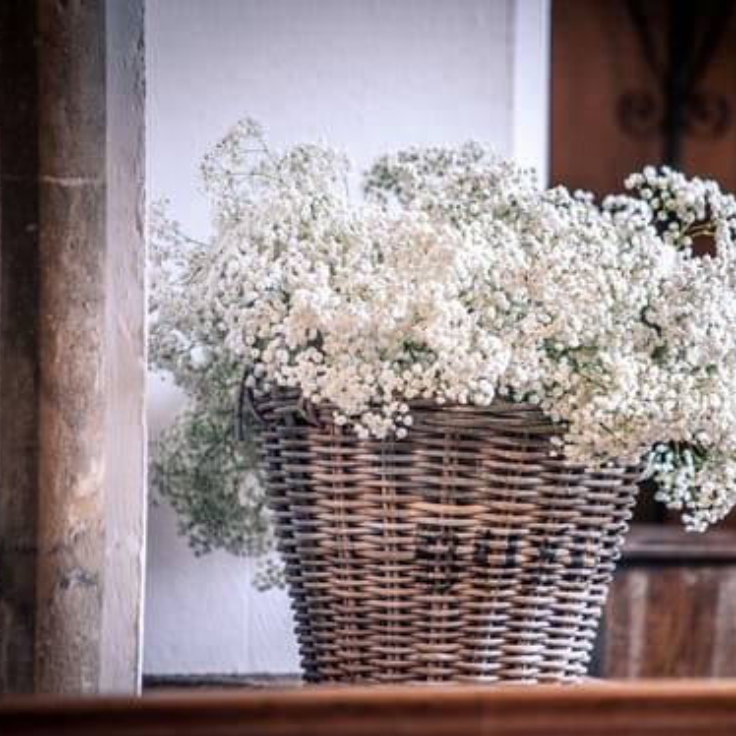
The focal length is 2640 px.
the white flower arrangement at (494, 321) distance from viewpoint (cm) = 264
the wicker basket at (439, 544) width (real) (cm) = 35
the wicker basket at (439, 544) to the white flower arrangement at (494, 321) dist (cm) = 23
